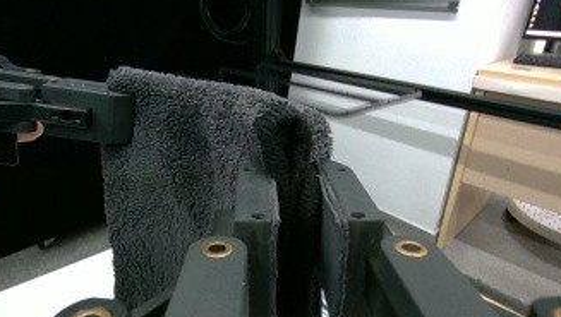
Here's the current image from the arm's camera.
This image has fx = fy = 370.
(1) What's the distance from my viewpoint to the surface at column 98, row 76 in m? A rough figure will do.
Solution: Its depth is about 1.2 m.
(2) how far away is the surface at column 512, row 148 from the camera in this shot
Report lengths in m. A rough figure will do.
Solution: 1.3 m.
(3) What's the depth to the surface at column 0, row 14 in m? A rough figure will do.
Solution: Around 0.9 m.
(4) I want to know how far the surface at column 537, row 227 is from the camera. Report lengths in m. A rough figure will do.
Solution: 1.6 m from the camera.
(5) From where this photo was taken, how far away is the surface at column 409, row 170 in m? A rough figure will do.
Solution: About 1.5 m from the camera.
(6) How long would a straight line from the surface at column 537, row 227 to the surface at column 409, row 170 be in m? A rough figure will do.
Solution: About 0.6 m, straight-line.
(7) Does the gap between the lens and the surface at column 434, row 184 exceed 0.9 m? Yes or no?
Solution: Yes.
